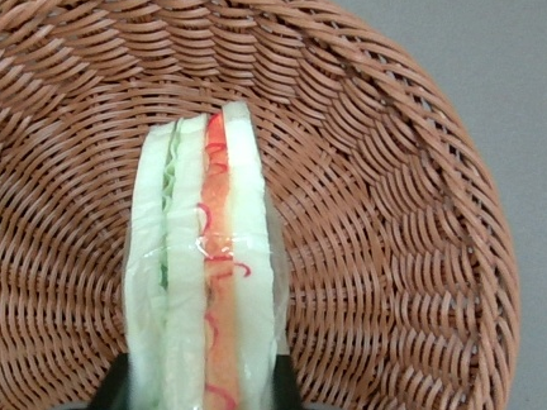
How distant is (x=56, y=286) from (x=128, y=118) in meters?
0.09

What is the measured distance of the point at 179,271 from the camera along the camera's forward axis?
148 millimetres

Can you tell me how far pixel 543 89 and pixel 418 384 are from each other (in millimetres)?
158

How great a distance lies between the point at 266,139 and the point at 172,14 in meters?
0.07

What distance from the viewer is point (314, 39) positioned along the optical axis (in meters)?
0.20

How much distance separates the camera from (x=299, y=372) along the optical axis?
9.38 inches

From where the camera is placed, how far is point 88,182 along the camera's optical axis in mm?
234

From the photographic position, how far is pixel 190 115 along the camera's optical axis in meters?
0.23

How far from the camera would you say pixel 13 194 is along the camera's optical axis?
233mm

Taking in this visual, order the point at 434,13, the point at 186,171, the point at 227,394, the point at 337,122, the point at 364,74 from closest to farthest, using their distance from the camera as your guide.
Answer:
1. the point at 227,394
2. the point at 186,171
3. the point at 364,74
4. the point at 337,122
5. the point at 434,13

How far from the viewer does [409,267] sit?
0.23 metres

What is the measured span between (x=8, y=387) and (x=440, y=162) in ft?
0.76

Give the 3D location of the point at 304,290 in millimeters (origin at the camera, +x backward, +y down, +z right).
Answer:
(-238, 41, 15)

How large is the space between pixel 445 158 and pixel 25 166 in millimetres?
191

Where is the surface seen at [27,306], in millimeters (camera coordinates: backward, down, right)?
(-235, 51, -123)

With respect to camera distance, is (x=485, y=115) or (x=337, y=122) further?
(x=485, y=115)

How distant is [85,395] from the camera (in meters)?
0.24

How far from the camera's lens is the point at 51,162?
0.760 ft

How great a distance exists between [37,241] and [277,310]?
14.4 centimetres

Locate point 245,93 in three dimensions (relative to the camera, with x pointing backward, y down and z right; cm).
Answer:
(-23.7, -5.4, -1.4)

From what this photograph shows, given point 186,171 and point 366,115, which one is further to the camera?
point 366,115

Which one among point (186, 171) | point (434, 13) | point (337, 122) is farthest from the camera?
point (434, 13)
